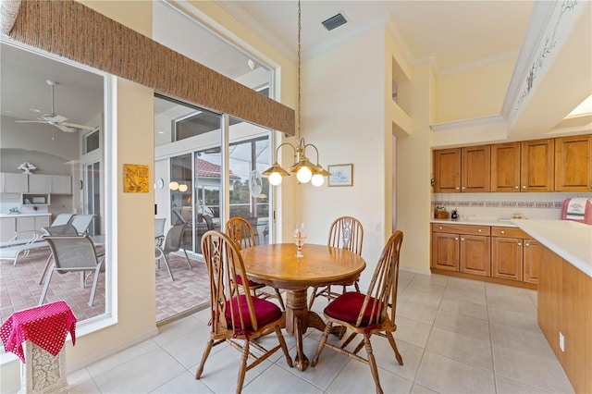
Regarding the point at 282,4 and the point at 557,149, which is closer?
the point at 282,4

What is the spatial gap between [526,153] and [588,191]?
91 centimetres

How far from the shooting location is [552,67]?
5.85 feet

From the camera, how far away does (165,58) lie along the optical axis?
7.44 ft

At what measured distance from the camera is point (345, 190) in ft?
12.2

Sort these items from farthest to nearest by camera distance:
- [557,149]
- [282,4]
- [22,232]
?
1. [557,149]
2. [282,4]
3. [22,232]

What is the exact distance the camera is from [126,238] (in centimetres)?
220

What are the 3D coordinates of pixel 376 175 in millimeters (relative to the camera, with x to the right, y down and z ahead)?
(1131, -307, 3441)

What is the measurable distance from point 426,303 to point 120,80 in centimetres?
411

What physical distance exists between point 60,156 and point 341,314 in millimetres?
2640

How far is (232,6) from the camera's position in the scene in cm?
303

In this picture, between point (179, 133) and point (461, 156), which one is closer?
point (179, 133)

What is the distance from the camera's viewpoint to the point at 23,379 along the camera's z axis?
1.56 meters

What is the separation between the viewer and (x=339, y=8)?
312cm

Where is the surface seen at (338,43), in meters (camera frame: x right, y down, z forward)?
(0.65, -2.38, 3.76)

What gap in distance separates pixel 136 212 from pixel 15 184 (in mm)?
800

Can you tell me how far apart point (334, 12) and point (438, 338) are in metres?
3.96

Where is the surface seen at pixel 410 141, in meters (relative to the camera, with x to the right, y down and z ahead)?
(2.09, -1.01, 4.46)

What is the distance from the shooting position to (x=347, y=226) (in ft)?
10.6

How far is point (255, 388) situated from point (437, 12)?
455 centimetres

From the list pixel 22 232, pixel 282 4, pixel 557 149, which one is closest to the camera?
pixel 22 232

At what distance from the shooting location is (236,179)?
3594 mm

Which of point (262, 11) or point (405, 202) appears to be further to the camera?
point (405, 202)
